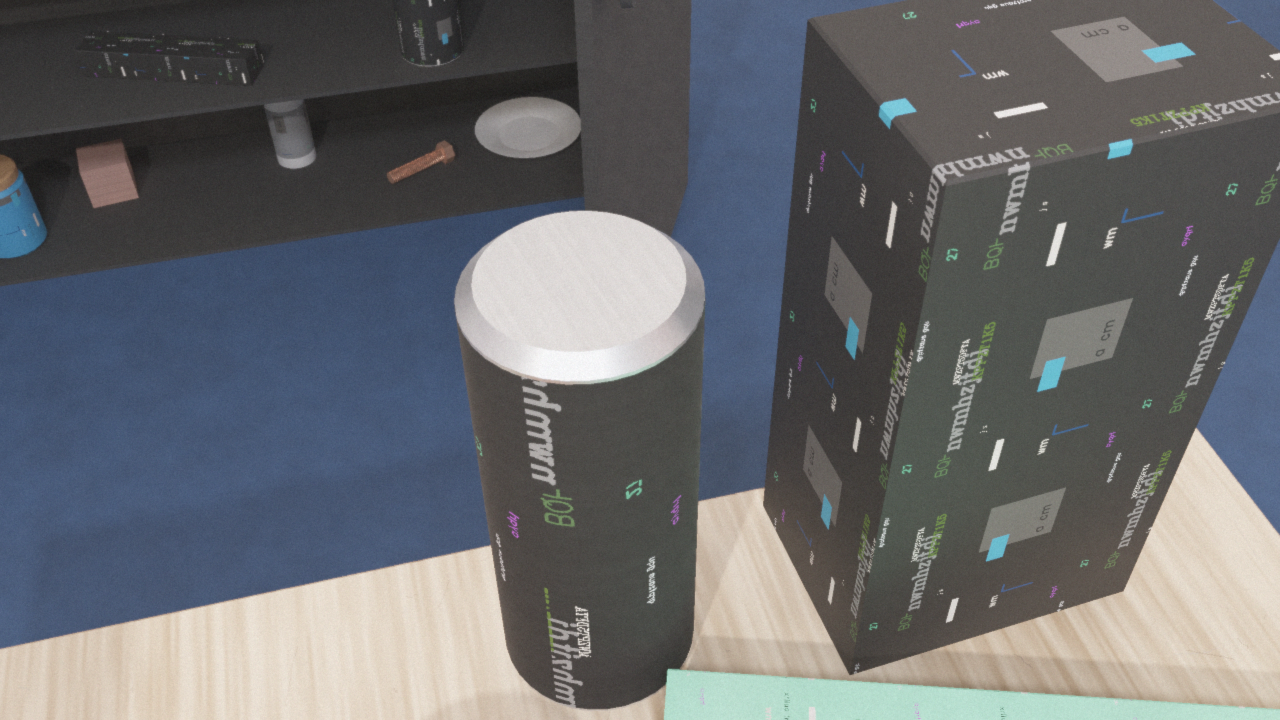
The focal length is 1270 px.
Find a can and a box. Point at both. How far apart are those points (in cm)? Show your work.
Can: pixel (588, 448), depth ≈ 26.4 cm
Box: pixel (1007, 299), depth ≈ 26.0 cm
Difference in the image plane ≈ 9.1 cm
Depth difference = 26.4 - 26.0 = 0.4 cm
Total distance = sqrt(difference in the image plane^2 + depth difference^2) = sqrt(9.1^2 + 0.4^2) = 9.1 cm
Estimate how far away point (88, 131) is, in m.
1.67
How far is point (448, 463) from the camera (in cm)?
130.5
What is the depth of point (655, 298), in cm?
26.1
